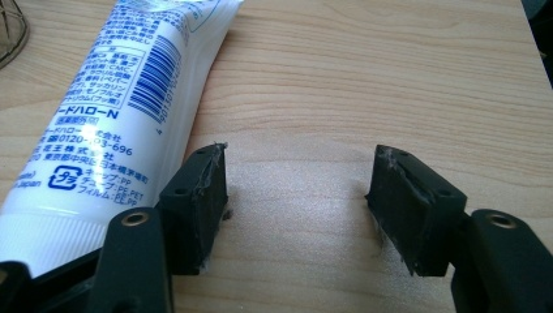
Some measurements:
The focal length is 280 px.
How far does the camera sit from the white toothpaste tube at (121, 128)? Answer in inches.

Approximately 3 inches.

